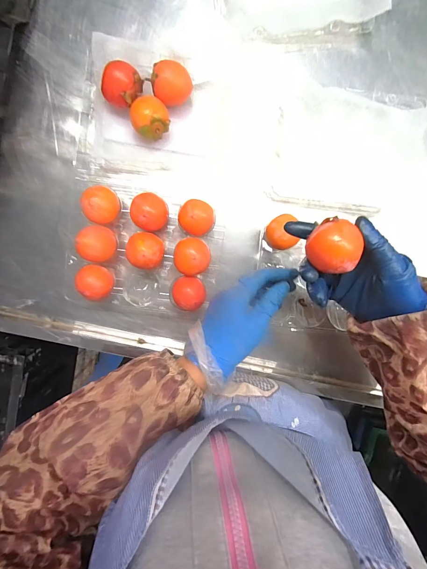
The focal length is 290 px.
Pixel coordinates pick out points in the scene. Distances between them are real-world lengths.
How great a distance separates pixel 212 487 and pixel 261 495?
0.034m

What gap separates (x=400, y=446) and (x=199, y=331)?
0.826 feet

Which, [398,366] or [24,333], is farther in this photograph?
[24,333]

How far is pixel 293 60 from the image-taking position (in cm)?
38.2

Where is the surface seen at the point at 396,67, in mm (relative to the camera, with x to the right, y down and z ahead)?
(238, -281, 380)

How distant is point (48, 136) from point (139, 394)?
0.346 meters

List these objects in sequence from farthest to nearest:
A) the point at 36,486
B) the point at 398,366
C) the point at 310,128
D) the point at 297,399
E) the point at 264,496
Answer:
the point at 310,128
the point at 297,399
the point at 398,366
the point at 36,486
the point at 264,496

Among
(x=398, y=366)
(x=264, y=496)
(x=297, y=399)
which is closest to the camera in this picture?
(x=264, y=496)

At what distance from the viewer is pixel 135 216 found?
0.346 metres

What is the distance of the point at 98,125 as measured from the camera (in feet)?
1.202

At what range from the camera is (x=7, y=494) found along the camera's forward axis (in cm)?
22.1

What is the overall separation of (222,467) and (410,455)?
0.216m

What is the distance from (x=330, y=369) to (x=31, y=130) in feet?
1.871

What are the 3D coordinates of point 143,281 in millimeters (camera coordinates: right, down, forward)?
(-97, -4, 408)

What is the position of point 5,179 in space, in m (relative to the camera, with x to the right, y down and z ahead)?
(-0.274, -0.138, 0.386)

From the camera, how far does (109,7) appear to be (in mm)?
363

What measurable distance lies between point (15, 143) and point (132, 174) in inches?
6.07

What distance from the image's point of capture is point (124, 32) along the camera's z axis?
0.366m

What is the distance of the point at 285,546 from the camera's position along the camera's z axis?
0.160 meters

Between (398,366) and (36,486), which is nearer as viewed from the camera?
(36,486)

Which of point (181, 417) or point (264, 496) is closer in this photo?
point (264, 496)

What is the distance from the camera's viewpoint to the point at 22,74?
0.368 m

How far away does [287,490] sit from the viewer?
198 millimetres
